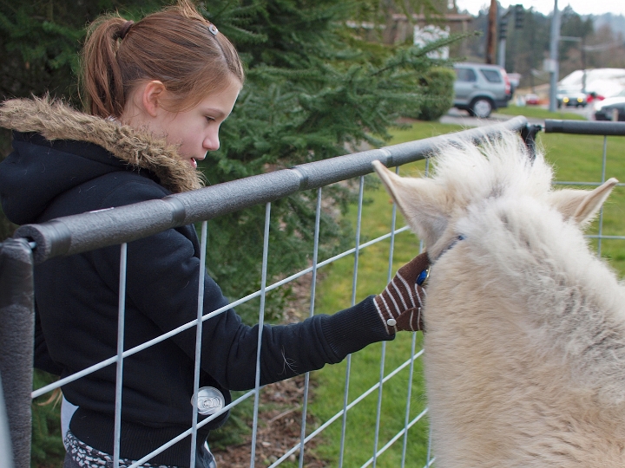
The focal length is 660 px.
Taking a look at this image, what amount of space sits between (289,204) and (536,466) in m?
2.29

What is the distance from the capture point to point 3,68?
330 cm

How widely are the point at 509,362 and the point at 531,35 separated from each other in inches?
2726

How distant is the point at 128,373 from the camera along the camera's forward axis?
63.4 inches

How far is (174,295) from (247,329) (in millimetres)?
244

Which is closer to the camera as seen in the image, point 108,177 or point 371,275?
point 108,177

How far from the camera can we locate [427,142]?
2.28m

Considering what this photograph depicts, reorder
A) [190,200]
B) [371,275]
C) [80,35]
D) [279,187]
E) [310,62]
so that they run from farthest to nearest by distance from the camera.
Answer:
1. [371,275]
2. [310,62]
3. [80,35]
4. [279,187]
5. [190,200]

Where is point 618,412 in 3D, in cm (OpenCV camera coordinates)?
(63, 37, 136)

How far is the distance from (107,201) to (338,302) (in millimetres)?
4240

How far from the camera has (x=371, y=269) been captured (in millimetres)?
6648

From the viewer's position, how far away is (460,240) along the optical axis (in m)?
1.58

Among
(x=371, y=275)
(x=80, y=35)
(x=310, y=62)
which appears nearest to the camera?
(x=80, y=35)

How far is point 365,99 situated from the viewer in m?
3.13

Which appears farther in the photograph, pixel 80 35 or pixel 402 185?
pixel 80 35

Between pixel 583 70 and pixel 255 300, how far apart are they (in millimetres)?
50938

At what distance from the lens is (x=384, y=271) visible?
6516mm

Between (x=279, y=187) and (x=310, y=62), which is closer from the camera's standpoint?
(x=279, y=187)

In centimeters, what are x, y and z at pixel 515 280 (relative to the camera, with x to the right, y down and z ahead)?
(45, 10, 145)

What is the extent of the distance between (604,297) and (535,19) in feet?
229

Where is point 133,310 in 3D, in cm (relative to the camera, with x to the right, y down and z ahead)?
(-44, 19, 161)

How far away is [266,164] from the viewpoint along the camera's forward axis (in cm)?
343

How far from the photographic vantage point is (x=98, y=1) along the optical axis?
3.07m
